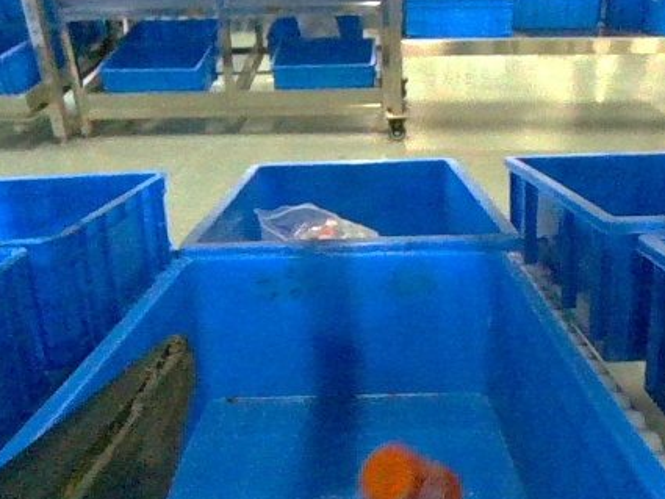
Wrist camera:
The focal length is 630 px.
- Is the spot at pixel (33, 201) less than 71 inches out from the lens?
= yes
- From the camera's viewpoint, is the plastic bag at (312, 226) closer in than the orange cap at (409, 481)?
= no
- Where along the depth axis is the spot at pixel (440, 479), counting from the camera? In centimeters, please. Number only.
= 46.4
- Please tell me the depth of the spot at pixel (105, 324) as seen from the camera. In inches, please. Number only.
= 31.8
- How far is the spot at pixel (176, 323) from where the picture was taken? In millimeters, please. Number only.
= 555
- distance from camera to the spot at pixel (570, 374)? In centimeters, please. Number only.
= 37.7
